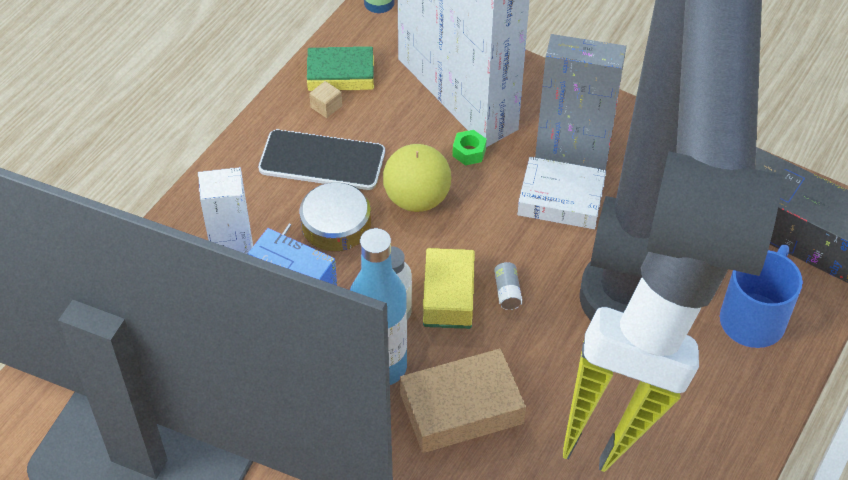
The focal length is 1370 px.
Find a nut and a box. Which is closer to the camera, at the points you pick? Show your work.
Nut: at (469, 141), depth ≈ 174.4 cm
Box: at (462, 400), depth ≈ 148.1 cm
Compare the depths: 148.1 < 174.4
Answer: box
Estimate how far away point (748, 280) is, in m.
1.587
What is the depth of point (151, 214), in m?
1.681
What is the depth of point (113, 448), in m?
1.434
